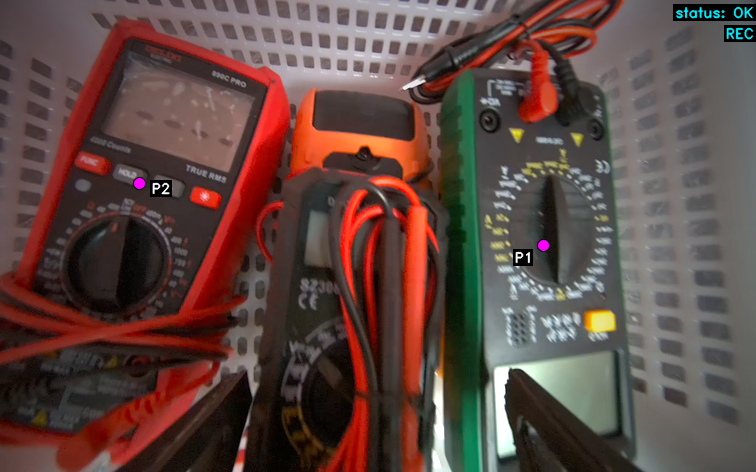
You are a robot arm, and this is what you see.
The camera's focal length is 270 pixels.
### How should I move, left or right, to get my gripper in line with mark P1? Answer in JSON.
{"value": "right"}

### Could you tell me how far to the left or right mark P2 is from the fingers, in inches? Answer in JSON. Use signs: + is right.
{"right_in": -4.0}

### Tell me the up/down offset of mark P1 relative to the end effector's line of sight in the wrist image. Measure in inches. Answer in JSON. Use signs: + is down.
{"down_in": -1.3}

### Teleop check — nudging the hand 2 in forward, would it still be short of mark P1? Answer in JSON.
{"value": false}

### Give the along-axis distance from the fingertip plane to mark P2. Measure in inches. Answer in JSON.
{"value_in": 1.9}

